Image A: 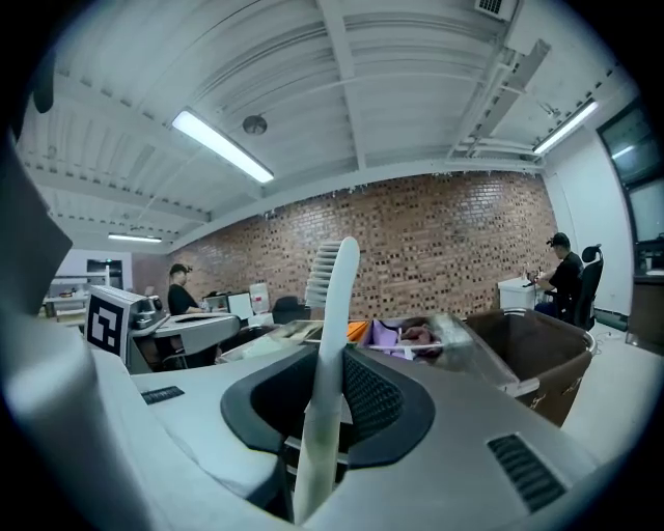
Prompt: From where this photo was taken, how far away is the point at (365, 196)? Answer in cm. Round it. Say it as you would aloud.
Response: two hundred seventy-five centimetres

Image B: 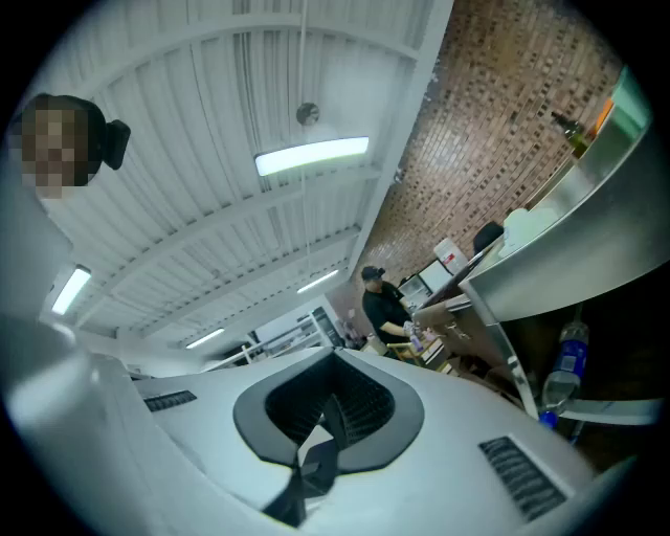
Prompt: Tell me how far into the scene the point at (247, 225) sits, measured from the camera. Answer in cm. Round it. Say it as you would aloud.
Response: three hundred twenty-four centimetres

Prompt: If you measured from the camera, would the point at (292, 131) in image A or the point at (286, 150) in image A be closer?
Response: the point at (292, 131) in image A

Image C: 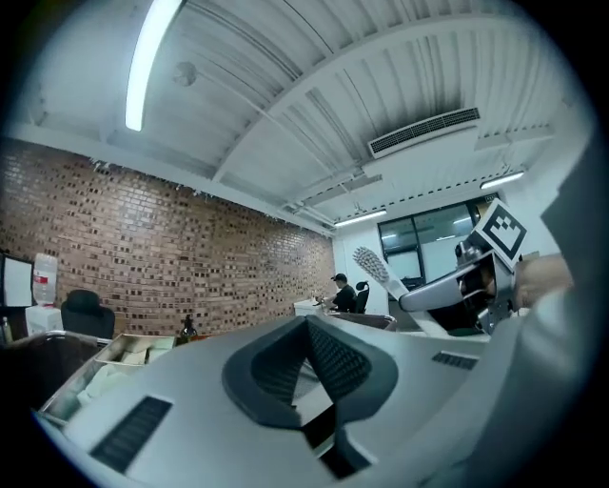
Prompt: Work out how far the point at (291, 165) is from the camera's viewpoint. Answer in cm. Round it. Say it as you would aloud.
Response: two hundred seventy-five centimetres

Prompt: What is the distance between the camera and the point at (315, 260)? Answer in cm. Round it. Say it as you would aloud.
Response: four hundred seventy-four centimetres

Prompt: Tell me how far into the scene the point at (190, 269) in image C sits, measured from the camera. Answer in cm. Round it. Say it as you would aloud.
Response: one hundred ninety-five centimetres

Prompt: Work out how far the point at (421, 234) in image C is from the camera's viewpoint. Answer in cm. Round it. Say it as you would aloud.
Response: four hundred forty-eight centimetres

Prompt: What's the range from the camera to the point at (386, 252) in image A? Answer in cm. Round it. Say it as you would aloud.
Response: two hundred sixty-three centimetres

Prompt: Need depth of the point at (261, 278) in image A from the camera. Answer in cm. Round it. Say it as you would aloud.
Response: three hundred thirty-five centimetres

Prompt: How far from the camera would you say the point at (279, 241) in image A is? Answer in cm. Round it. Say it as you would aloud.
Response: three hundred twenty-five centimetres

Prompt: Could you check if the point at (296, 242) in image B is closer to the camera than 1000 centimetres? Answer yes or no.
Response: yes

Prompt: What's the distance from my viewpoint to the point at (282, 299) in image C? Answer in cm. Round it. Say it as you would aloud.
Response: three hundred thirty-one centimetres

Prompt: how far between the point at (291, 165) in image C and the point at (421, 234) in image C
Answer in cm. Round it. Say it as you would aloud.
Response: four hundred ninety-one centimetres

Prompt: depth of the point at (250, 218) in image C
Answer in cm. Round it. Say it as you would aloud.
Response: three hundred eleven centimetres

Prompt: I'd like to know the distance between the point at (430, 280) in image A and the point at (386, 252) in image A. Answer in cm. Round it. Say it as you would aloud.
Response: ninety centimetres

